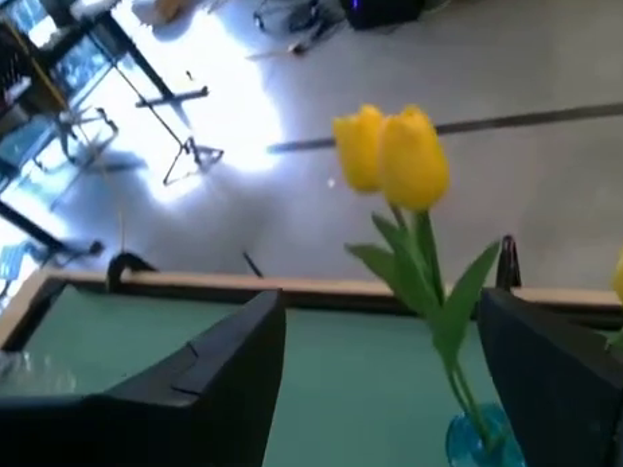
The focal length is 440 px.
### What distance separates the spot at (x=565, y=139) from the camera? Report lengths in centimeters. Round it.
164 cm

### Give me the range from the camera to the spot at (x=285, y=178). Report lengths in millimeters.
2257 mm

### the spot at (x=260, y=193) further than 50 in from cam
Yes

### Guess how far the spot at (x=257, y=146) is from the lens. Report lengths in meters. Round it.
2.57 m

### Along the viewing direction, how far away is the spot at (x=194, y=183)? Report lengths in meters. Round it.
2.61 m

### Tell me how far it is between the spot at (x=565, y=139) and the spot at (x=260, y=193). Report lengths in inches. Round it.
56 in

